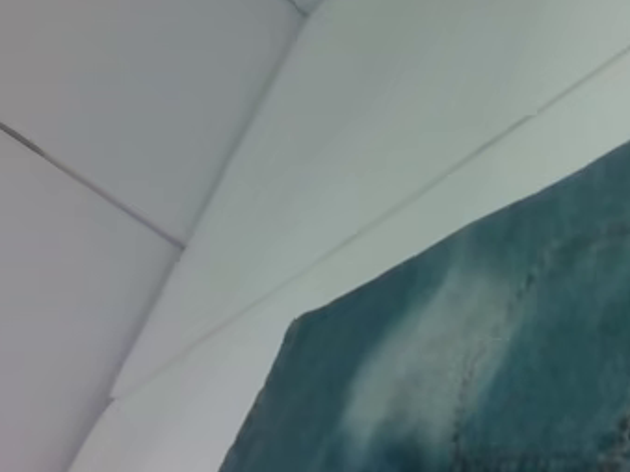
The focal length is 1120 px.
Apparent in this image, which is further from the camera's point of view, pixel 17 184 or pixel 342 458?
pixel 17 184

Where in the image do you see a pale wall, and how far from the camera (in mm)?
(43, 129), 1147 mm

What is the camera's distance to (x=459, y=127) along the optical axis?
715 millimetres

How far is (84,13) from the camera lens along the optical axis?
121.1 cm

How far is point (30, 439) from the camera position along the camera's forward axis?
105.1cm

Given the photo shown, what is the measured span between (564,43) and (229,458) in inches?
12.40

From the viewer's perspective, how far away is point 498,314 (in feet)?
1.504

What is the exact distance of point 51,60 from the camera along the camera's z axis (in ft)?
3.855

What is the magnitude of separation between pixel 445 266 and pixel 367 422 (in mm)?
81

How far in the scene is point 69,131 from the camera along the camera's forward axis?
3.815 ft

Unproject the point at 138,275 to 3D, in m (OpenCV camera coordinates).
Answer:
(-0.176, 0.040, 1.159)

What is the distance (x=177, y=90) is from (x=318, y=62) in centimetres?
15.8

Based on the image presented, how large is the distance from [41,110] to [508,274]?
2.567 ft

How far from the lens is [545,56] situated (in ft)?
2.166

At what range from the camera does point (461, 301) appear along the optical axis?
0.496 meters

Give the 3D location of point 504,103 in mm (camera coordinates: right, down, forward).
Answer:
(114, -81, 671)

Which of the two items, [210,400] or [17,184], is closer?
[210,400]

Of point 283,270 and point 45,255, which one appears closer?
point 283,270
